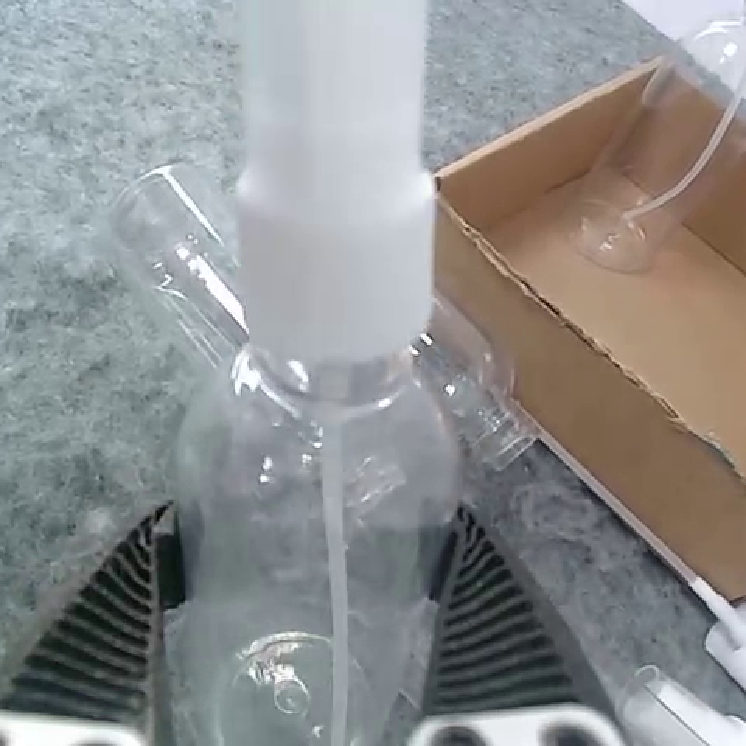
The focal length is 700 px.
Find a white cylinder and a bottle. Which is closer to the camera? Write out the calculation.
White cylinder: at (334, 190), depth ≈ 7.0 cm
Bottle: at (667, 156), depth ≈ 28.0 cm
Depths: 7.0 < 28.0
Answer: white cylinder
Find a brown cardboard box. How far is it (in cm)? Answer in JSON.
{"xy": [673, 376], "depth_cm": 27.2}
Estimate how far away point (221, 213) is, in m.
0.260
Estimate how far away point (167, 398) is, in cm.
21.8
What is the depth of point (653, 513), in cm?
22.3
